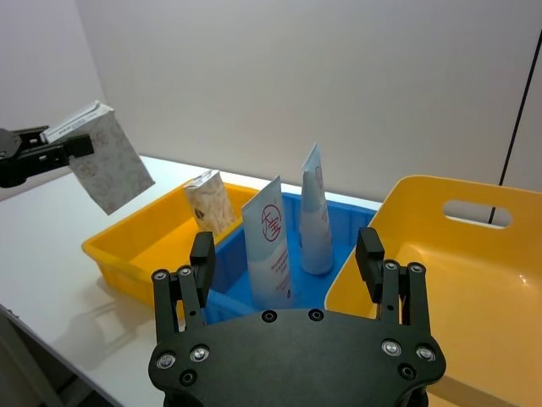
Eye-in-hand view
Can you tell how far the blue tray at x=226, y=259 is from the camera? Measure in metres. 0.427 m
Tell me the distance from the viewpoint to the spot at x=19, y=146. Measure in metres. 0.285 m
At what distance from the camera does the spot at x=450, y=108 appear? Measure in metres. 0.462 m
In this picture, how far from the camera is the spot at x=174, y=29? Measure in metres. 0.653 m
What's the distance between the spot at x=465, y=159 and the blue tray at x=226, y=259? Measure in metres. 0.373 m
Farther one, the spot at x=78, y=42 or the spot at x=465, y=159? the spot at x=78, y=42
